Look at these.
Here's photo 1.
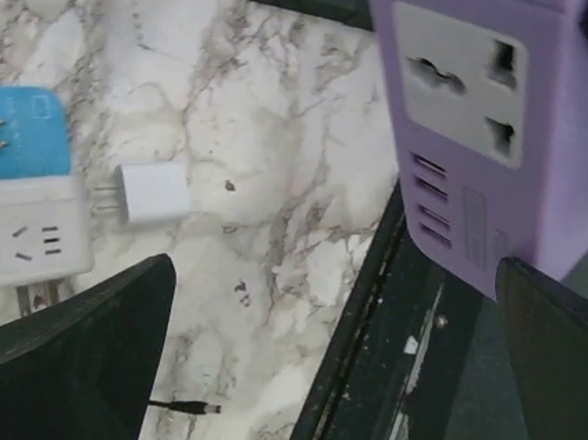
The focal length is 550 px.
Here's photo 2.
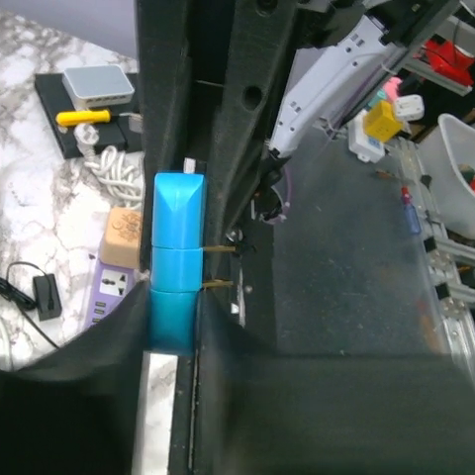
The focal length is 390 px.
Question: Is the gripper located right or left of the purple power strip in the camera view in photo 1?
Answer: Left.

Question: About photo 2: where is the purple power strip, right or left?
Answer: Left.

